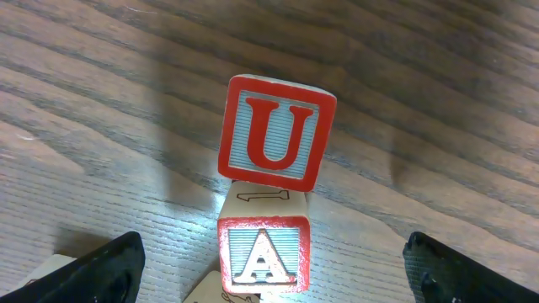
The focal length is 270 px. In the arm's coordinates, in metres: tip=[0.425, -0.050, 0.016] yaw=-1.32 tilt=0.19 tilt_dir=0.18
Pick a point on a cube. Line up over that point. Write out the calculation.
Cube: pixel (263, 254)
Where the gripper would land: (269, 248)
Gap right in the image ~ -0.002 m
Gap up in the image ~ 0.001 m
Image right, in the arm's axes = (cos(yaw), sin(yaw)) = (cos(-1.32), sin(-1.32)) = (0.248, -0.969)
Image up, in the arm's axes = (-sin(yaw), cos(yaw)) = (0.969, 0.248)
Move = gap right * image right + gap up * image up = -0.002 * (0.248, -0.969) + 0.001 * (0.969, 0.248) = (0.000, 0.002) m
Goal = tip + move = (0.425, -0.050) + (0.000, 0.002) = (0.425, -0.048) m
Length of the move = sqrt(0.000**2 + 0.002**2) = 0.002 m
Lined up already (within 0.02 m)? 0.002 < 0.02, so yes
